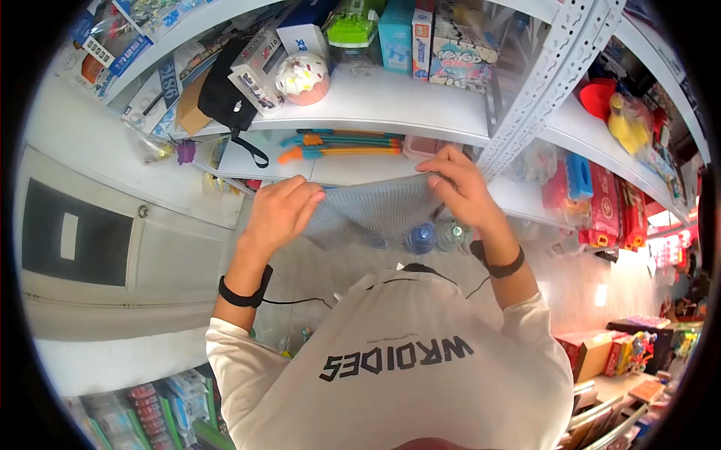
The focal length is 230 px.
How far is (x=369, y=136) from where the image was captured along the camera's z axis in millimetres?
1061

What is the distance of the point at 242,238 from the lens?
12.58 inches

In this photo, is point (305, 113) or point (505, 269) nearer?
point (505, 269)

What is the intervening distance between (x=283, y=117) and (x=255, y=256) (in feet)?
1.56

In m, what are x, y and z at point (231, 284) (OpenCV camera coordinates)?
(-0.219, 0.102, 0.323)

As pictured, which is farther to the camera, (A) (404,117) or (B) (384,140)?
(B) (384,140)

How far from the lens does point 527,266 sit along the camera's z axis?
336mm

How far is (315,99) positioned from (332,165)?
1.692ft

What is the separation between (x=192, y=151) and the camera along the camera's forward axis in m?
0.86

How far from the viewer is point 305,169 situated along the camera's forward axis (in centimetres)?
112.9

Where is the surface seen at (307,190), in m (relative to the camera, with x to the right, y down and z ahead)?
(-0.080, -0.044, 0.313)

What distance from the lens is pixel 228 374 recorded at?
0.816 ft

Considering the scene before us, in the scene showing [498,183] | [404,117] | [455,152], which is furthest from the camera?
[498,183]

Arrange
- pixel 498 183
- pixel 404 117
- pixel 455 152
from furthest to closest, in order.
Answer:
pixel 498 183, pixel 404 117, pixel 455 152

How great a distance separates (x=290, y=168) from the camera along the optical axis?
1.15 m

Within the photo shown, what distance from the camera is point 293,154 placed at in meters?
1.15

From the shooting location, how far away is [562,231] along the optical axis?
3.311 feet

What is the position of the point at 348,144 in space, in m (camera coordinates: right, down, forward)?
(-0.081, -0.381, 1.092)

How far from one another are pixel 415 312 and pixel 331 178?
83.6 centimetres

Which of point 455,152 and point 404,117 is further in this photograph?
point 404,117

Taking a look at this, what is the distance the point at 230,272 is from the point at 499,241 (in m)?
0.45

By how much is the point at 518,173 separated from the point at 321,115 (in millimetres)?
906

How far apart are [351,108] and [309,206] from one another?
39.4 centimetres
